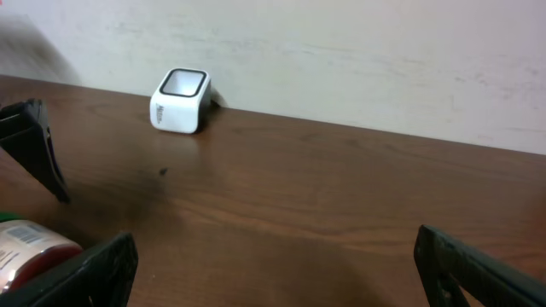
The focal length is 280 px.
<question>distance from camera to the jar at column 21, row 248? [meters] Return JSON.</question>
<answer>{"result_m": 0.199}</answer>
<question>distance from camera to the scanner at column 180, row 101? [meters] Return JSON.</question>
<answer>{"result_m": 0.478}</answer>
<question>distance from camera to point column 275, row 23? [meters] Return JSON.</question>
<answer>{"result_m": 0.526}</answer>
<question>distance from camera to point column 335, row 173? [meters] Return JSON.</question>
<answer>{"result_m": 0.437}</answer>
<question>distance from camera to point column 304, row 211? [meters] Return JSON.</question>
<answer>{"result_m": 0.355}</answer>
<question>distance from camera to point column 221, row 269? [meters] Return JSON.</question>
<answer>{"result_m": 0.271}</answer>
